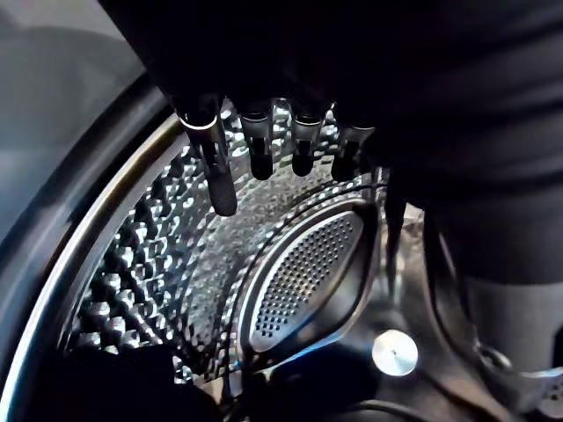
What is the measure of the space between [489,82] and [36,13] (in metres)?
0.14

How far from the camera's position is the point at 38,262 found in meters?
0.12

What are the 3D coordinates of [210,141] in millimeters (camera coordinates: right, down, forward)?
(-31, -31, 104)

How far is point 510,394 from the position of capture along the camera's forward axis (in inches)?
3.09

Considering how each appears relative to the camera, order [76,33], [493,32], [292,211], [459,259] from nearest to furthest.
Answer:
[493,32], [459,259], [76,33], [292,211]

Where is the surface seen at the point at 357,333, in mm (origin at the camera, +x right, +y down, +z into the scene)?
(124, 206, 477)

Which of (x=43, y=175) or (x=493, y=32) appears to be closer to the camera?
(x=493, y=32)

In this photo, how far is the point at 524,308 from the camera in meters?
0.06

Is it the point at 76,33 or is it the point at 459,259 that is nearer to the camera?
the point at 459,259

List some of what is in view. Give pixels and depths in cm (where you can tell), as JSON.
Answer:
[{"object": "dimpled steel drum", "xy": [158, 290]}, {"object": "perforated drum paddle", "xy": [299, 281], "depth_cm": 50.8}]

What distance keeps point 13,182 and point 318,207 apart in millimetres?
404

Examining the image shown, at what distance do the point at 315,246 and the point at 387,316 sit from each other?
178mm

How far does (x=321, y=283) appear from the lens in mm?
520

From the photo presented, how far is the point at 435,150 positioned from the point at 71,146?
6.26 inches

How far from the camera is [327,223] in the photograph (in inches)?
19.68

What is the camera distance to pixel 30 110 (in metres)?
0.09

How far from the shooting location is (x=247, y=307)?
474 millimetres

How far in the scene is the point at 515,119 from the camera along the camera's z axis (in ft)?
0.15
